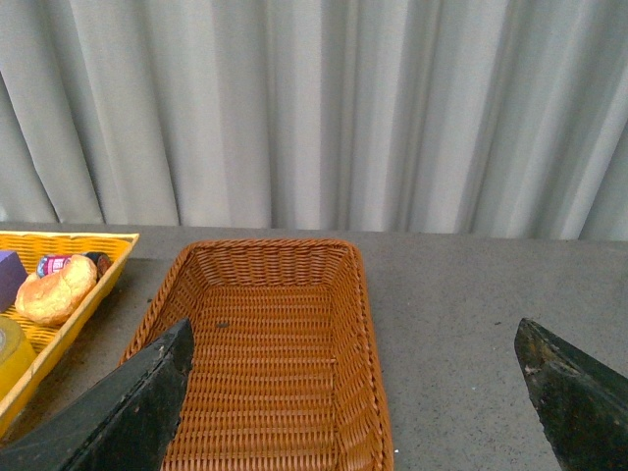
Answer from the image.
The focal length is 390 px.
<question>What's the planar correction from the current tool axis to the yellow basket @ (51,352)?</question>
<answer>left 27.8 cm and down 22.9 cm</answer>
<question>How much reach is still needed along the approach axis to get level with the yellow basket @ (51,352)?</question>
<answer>20.9 cm</answer>
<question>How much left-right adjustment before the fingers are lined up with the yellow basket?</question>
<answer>left 27.8 cm</answer>
